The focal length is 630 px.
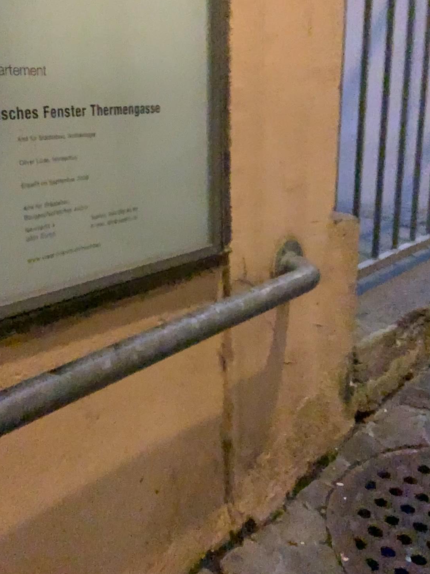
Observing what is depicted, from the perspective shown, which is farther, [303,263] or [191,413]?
[303,263]

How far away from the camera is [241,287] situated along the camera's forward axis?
1022 mm

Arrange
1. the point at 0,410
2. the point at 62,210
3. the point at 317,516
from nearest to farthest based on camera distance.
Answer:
the point at 0,410, the point at 62,210, the point at 317,516

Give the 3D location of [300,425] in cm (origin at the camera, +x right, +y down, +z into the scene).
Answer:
(17, 27, 127)

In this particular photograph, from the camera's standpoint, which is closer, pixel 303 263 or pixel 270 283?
pixel 270 283

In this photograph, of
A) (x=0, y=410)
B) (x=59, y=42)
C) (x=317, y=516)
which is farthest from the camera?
(x=317, y=516)

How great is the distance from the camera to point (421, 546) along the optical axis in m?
1.16

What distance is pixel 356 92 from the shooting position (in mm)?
2618

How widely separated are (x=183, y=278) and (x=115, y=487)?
0.31m

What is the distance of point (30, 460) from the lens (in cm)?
78

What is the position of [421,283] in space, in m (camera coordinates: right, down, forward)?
(0.60, -0.01, 1.84)

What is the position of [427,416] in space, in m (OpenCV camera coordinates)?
(0.50, 0.31, 1.52)

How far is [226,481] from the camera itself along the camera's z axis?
1.12m

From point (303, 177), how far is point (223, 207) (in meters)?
0.23

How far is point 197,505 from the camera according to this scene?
42.1 inches

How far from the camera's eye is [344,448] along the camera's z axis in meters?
1.41

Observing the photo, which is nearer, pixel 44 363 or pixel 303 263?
pixel 44 363

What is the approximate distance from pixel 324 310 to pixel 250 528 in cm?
43

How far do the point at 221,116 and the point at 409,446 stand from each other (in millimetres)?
904

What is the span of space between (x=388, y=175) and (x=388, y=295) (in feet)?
3.24

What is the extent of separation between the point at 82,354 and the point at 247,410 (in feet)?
1.45

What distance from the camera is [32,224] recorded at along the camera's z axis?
708 millimetres

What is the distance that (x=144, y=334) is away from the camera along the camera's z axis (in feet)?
2.52
